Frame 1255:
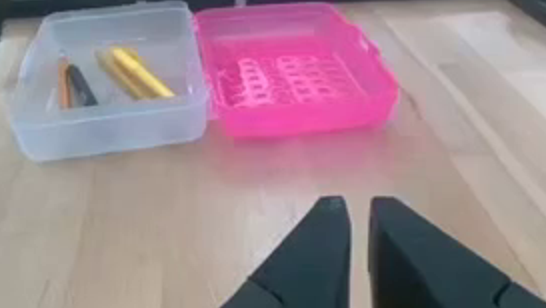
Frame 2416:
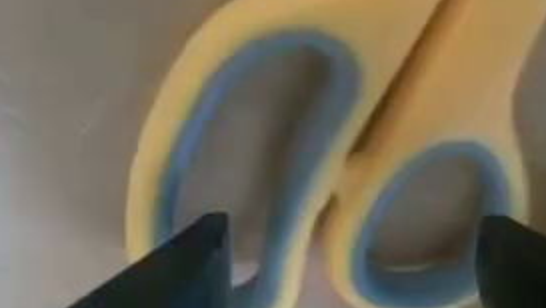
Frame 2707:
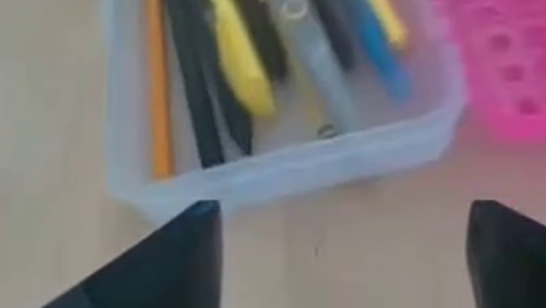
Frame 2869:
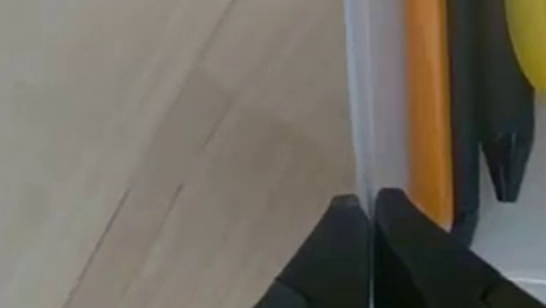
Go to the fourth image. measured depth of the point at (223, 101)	0.107m
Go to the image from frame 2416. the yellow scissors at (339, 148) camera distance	0.100m
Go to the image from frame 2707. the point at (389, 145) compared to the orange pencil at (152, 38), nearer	the point at (389, 145)
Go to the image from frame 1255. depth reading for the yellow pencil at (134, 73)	0.507m
